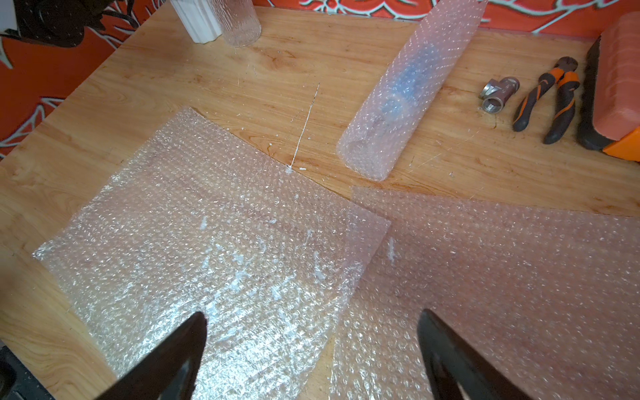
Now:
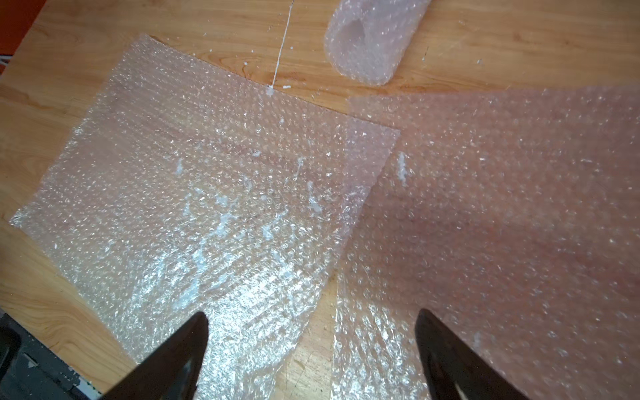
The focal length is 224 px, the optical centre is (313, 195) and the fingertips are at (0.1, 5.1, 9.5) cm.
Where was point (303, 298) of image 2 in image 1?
[304, 358]
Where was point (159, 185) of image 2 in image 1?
[183, 237]
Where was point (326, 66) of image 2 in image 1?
[335, 158]
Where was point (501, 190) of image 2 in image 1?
[466, 279]
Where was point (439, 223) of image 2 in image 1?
[419, 301]
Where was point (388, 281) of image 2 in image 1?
[377, 349]
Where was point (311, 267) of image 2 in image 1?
[312, 329]
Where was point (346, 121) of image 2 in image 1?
[349, 206]
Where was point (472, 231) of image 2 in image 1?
[445, 311]
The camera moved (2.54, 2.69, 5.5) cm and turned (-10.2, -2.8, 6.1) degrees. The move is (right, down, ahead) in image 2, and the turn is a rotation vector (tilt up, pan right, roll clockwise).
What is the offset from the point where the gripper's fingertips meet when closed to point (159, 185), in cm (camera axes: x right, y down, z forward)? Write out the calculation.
In image 1: (183, 237)
Lens distortion: small
Without the rotation = (183, 237) rotated by (10.2, 2.8, -6.1) degrees = (203, 208)
Disparity in x = 203 - 159 = 44 px
Pixels from centre = 203 - 313 = -110 px
Depth = (focal length * move right - pixels from centre * move ahead) / disparity = (224 * 2.54 - (-110) * 5.5) / 44 = (568.96 - (-605)) / 44 = 1173.96 / 44 = 26.7 cm
Right of the camera = (x - centre x) * depth / focal length = (159 - 313) * 26.7 / 224 = -18.4 cm
Down from the camera = (y - centre y) * depth / focal length = (185 - 195) * 26.7 / 224 = -1.2 cm
Offset = (right, down, depth) - fingertips = (-18.4, -1.2, 26.7) - (0.1, 5.1, 9.5) = (-18.5, -6.3, 17.2) cm
Between the fingers? no
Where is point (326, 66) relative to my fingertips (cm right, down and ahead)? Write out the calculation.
In image 1: (335, 158)
Lens distortion: small, but non-square pixels can throw off triangulation
Estimated depth ≈ 26.3 cm
Right of the camera ≈ 1.6 cm
Down from the camera ≈ -14.0 cm
Offset = (right, down, depth) - fingertips = (1.6, -14.0, 26.3) - (0.1, 5.1, 9.5) = (1.5, -19.1, 16.8) cm
Between the fingers? no
